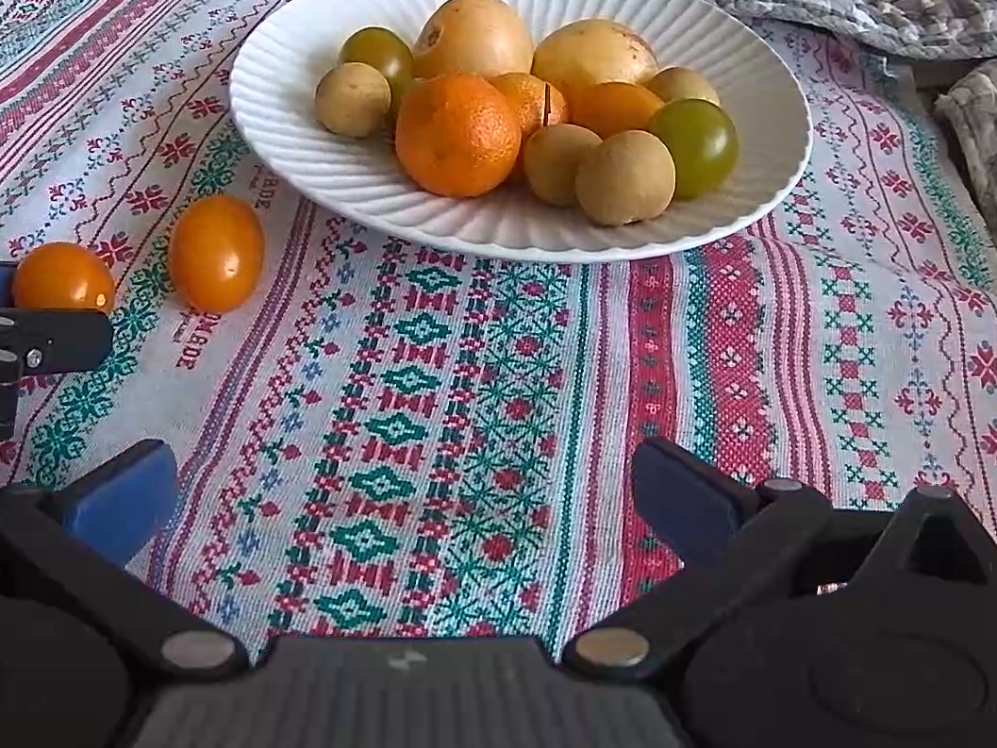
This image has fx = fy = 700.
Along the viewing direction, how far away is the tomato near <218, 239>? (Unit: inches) 8.1 inches
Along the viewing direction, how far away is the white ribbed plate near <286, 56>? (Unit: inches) 10.2 inches
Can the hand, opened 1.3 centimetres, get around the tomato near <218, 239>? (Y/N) N
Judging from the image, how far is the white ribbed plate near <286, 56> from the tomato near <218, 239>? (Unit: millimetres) 93 millimetres
